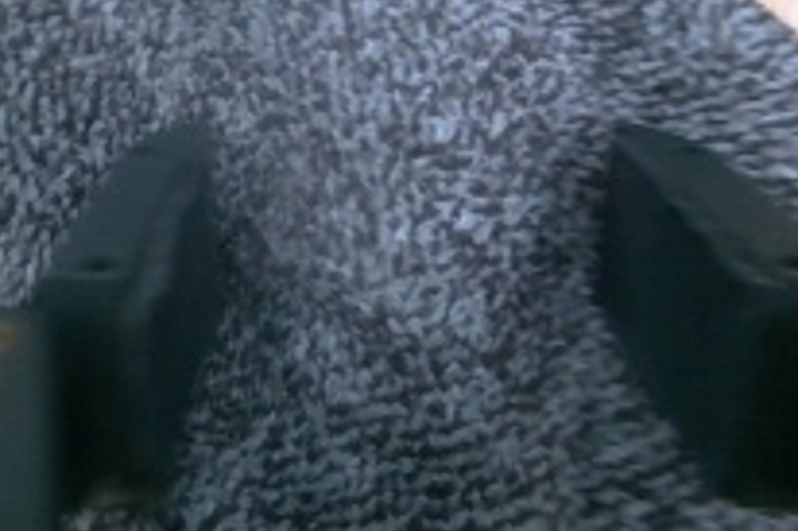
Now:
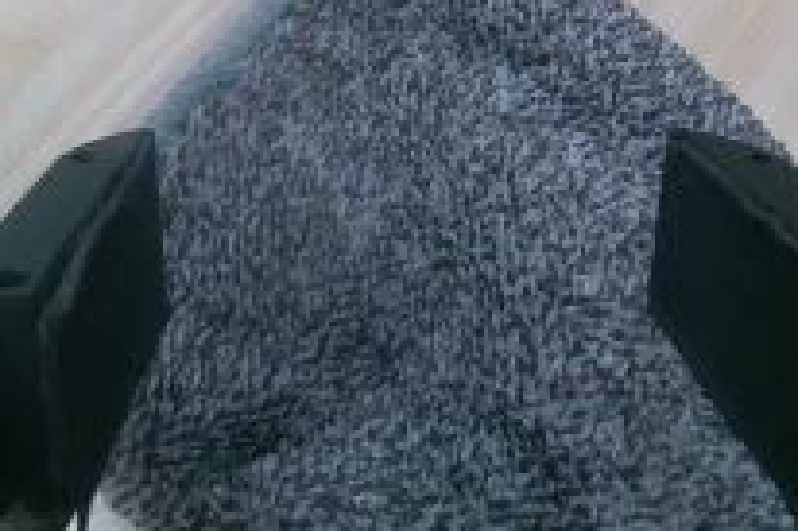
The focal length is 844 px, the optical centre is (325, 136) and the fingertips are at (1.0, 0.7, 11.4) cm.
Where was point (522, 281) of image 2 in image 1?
[359, 132]
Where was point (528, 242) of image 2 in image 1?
[366, 82]
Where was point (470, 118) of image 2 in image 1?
out of view
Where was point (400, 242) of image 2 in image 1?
[221, 99]
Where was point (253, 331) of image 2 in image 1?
[43, 229]
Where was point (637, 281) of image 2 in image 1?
[505, 118]
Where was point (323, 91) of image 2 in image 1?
out of view
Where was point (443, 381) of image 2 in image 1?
[275, 265]
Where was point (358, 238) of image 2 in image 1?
[166, 100]
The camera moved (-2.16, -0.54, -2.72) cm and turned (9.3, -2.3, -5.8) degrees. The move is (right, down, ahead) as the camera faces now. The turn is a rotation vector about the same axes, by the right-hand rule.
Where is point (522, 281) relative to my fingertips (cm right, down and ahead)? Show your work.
In image 1: (359, 132)
Lens distortion: small
Without the rotation = (359, 132) rotated by (-9.3, 2.3, 5.8) degrees = (387, 275)
Disparity in x = 387 - 522 = -135 px
Pixels from centre = 387 - 325 = 62 px
Depth = (focal length * move right - pixels from centre * move ahead) / disparity = (844 * (-2.16) - 62 * (-2.72)) / (-135) = (-1823.04 - (-168.64)) / (-135) = -1654.4 / (-135) = 12.3 cm
Right of the camera = (x - centre x) * depth / focal length = (522 - 325) * 12.3 / 844 = 2.9 cm
Down from the camera = (y - centre y) * depth / focal length = (281 - 136) * 12.3 / 844 = 2.1 cm
Offset = (right, down, depth) - fingertips = (2.9, 2.1, 12.3) - (1.0, 0.7, 11.4) = (1.9, 1.4, 0.9) cm
Between the fingers? maybe
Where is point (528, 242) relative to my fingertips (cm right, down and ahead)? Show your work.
In image 1: (366, 82)
Lens distortion: small
Without the rotation = (366, 82) rotated by (-9.3, 2.3, 5.8) degrees = (399, 225)
Disparity in x = 399 - 528 = -129 px
Pixels from centre = 399 - 325 = 74 px
Depth = (focal length * move right - pixels from centre * move ahead) / disparity = (844 * (-2.16) - 74 * (-2.72)) / (-129) = (-1823.04 - (-201.28)) / (-129) = -1621.76 / (-129) = 12.6 cm
Right of the camera = (x - centre x) * depth / focal length = (528 - 325) * 12.6 / 844 = 3.0 cm
Down from the camera = (y - centre y) * depth / focal length = (242 - 136) * 12.6 / 844 = 1.6 cm
Offset = (right, down, depth) - fingertips = (3.0, 1.6, 12.6) - (1.0, 0.7, 11.4) = (2.0, 0.9, 1.2) cm
Between the fingers? maybe
